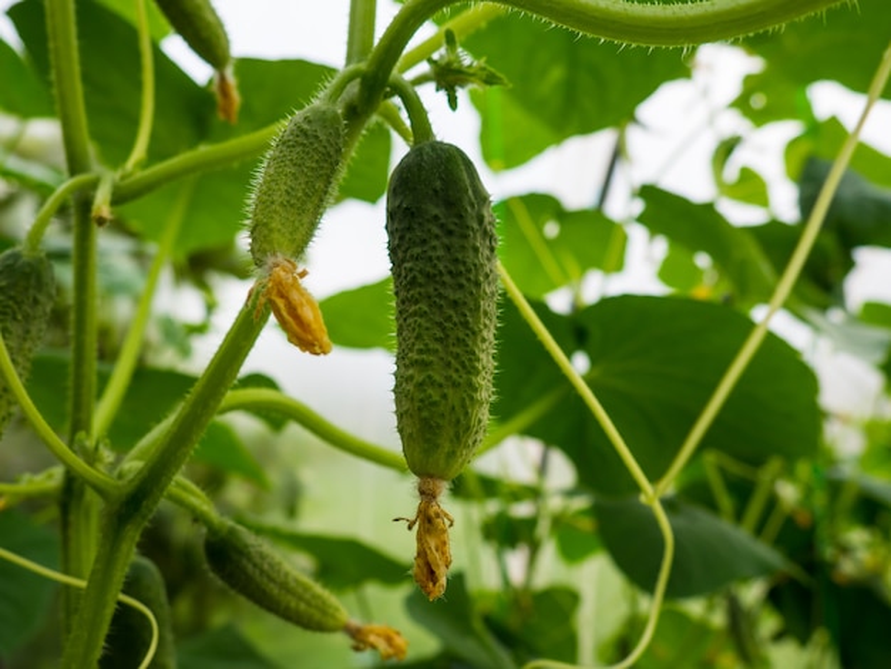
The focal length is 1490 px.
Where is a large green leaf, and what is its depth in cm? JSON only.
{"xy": [656, 385], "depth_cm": 63.1}
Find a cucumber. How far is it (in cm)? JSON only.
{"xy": [439, 329], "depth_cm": 34.9}
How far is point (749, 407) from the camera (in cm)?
63.4
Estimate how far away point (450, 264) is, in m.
0.354
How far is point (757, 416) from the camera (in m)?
0.638
